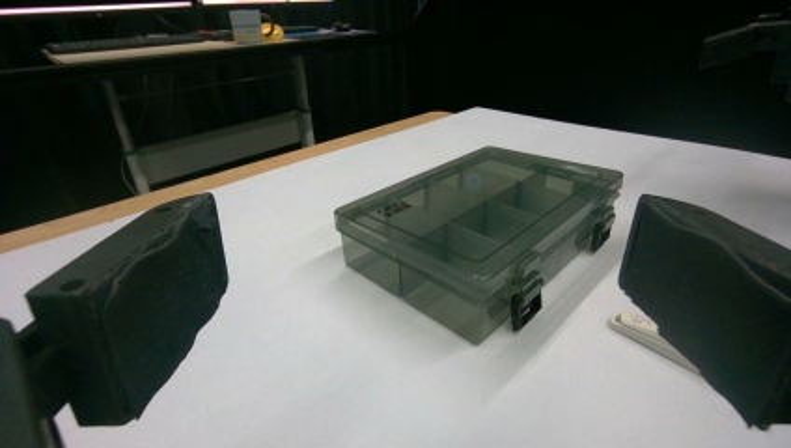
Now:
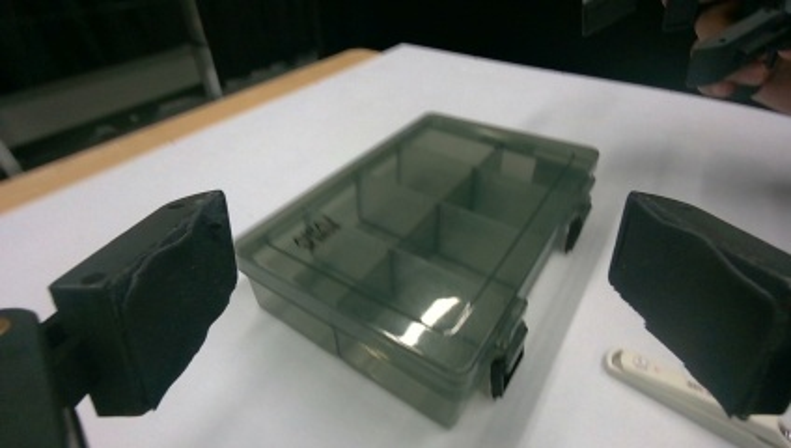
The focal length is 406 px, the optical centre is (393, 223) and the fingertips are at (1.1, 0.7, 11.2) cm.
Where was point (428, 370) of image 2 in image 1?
[462, 283]
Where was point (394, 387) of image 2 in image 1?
[441, 317]
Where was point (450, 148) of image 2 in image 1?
[502, 170]
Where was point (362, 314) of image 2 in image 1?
[421, 249]
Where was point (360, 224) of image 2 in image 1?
[426, 208]
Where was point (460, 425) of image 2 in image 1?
[485, 344]
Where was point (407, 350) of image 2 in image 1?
[449, 267]
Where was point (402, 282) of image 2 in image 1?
[451, 239]
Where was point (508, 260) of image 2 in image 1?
[527, 231]
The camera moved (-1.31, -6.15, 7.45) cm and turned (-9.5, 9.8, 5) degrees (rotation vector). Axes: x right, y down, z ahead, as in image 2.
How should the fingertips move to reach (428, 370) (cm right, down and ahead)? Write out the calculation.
Match in image 1: (462, 283)
Lens distortion: small
With the camera's turn undone = (462, 283) rotated by (9.5, -9.8, -5) degrees = (393, 212)
Shift in y = 212 − 370 = -158 px
Pixels from centre = 212 − 223 = -11 px
Depth = (focal length × move down − pixels from centre × move ahead) / shift = (406 × (-6.15) − (-11) × 7.45) / (-158) = (-2496.9 − (-81.95)) / (-158) = -2414.95 / (-158) = 15.3 cm
Right of the camera = (x − centre x) × depth / focal length = (428 − 393) × 15.3 / 406 = 1.3 cm
Down from the camera = (y − centre y) × depth / focal length = (370 − 223) × 15.3 / 406 = 5.5 cm
From the fingertips = (right, down, depth) − fingertips = (1.3, 5.5, 15.3) − (1.1, 0.7, 11.2) = (0.2, 4.8, 4.1) cm
Between the fingers? no
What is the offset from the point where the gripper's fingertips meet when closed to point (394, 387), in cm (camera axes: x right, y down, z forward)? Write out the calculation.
Match in image 1: (441, 317)
Lens distortion: small
With the camera's turn undone = (441, 317) rotated by (9.5, -9.8, -5) degrees = (376, 246)
Shift in y = 246 − 387 = -141 px
Pixels from centre = 246 − 223 = 23 px
Depth = (focal length × move down − pixels from centre × move ahead) / shift = (406 × (-6.15) − 23 × 7.45) / (-141) = (-2496.9 − 171.35) / (-141) = -2668.25 / (-141) = 18.9 cm
Right of the camera = (x − centre x) × depth / focal length = (394 − 393) × 18.9 / 406 = 0.0 cm
Down from the camera = (y − centre y) × depth / focal length = (387 − 223) × 18.9 / 406 = 7.6 cm
From the fingertips = (right, down, depth) − fingertips = (0.0, 7.6, 18.9) − (1.1, 0.7, 11.2) = (-1.1, 6.9, 7.7) cm
Between the fingers? no
